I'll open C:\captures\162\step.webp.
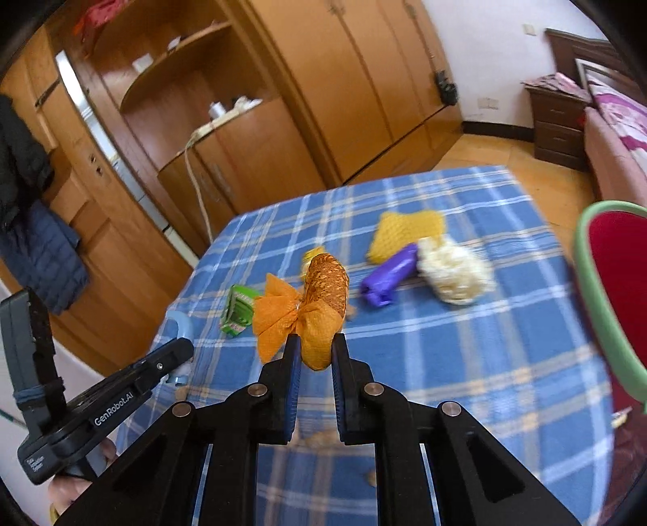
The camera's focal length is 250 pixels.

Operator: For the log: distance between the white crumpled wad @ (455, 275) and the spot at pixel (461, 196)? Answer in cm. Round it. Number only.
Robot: 18
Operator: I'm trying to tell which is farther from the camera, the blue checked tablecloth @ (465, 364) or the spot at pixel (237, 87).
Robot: spot at pixel (237, 87)
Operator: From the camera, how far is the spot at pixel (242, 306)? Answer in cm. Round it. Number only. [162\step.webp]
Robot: 27
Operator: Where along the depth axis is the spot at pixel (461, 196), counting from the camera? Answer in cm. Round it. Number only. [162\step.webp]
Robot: 29
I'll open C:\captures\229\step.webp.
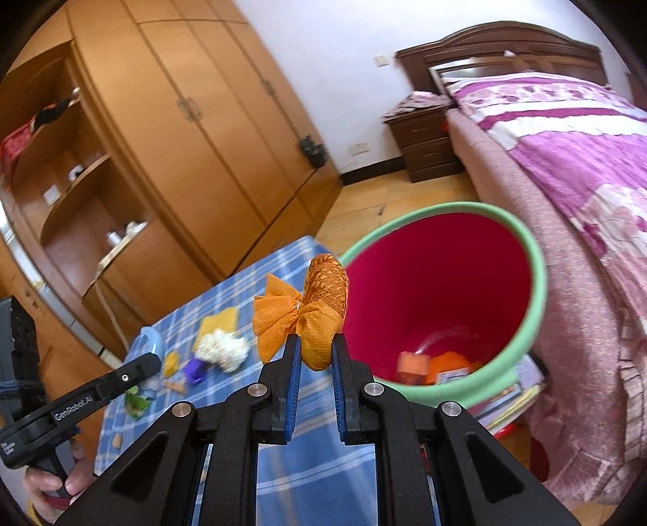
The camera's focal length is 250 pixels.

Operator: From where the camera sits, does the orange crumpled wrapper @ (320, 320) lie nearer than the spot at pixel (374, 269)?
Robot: yes
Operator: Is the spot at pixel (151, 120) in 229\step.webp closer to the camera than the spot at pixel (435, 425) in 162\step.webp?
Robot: no
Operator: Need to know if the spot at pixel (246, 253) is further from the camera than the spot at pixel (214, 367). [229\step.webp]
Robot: yes
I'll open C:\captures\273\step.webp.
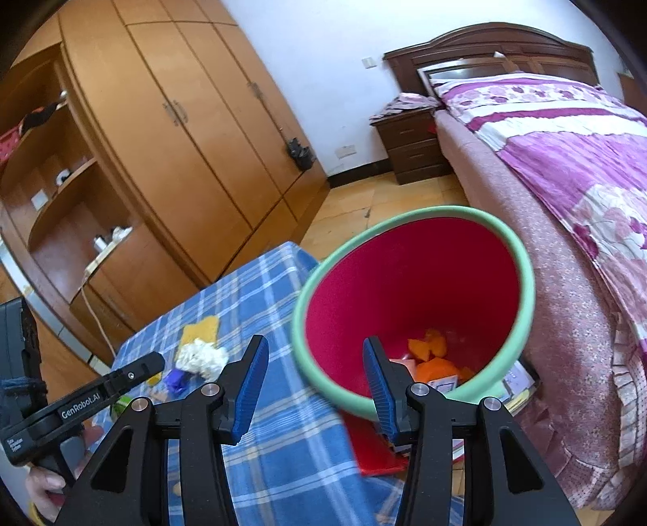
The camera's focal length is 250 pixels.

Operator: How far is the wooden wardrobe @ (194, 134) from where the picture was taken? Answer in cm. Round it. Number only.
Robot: 96
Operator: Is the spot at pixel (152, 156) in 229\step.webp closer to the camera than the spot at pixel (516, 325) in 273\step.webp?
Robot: no
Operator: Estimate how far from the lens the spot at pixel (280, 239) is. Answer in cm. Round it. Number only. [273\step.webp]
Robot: 148
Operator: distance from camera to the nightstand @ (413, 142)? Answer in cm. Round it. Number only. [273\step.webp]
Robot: 144
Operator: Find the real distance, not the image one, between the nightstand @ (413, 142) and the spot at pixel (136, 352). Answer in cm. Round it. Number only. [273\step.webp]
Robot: 182
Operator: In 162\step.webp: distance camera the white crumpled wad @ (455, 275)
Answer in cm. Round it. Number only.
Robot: 18
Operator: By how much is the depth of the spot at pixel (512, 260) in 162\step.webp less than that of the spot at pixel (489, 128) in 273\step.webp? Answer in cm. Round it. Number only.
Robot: 46
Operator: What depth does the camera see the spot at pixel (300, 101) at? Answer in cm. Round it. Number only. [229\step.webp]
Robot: 174
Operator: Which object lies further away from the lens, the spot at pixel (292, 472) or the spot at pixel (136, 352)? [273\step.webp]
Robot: spot at pixel (136, 352)
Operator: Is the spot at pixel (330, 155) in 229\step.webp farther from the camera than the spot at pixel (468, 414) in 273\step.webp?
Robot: yes
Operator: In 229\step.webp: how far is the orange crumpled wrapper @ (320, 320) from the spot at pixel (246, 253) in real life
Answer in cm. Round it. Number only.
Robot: 110
